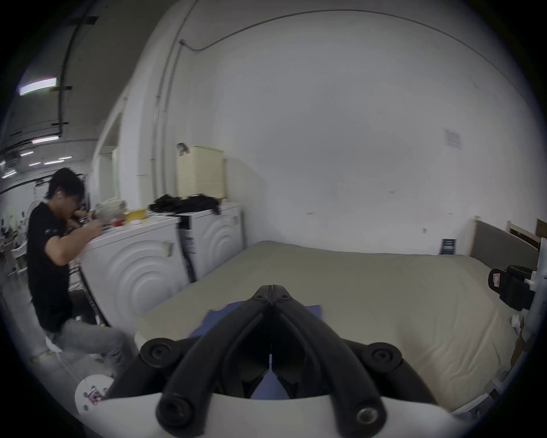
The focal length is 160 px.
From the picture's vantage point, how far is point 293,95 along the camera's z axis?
1107mm

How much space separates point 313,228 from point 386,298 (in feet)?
2.641

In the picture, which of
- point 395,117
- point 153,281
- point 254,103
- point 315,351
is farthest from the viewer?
point 254,103

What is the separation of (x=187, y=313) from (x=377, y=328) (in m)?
0.732

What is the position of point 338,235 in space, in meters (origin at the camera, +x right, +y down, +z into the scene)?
(0.513, 0.122, 1.213)

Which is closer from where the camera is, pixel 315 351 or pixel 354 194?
pixel 315 351

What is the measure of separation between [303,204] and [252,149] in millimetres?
669

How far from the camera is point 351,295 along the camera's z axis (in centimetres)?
62.5

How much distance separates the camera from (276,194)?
1356 millimetres

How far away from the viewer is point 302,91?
1.071 metres

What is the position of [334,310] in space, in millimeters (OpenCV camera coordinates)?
(241, 359, 548)

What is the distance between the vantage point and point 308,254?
108.2 centimetres

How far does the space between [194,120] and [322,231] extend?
183.3 cm

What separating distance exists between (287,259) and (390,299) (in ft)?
2.170

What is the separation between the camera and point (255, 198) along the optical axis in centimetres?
143.7

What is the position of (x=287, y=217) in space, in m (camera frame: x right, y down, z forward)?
(0.114, -0.017, 1.356)

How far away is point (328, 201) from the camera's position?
1202 millimetres

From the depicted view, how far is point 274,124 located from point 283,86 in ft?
1.309

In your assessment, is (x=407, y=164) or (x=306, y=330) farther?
(x=407, y=164)

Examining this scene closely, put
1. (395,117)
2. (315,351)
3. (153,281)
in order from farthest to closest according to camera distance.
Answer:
(395,117), (153,281), (315,351)

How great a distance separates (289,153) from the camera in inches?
48.90

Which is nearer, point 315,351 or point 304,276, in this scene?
point 315,351

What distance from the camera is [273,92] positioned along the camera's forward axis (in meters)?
1.159
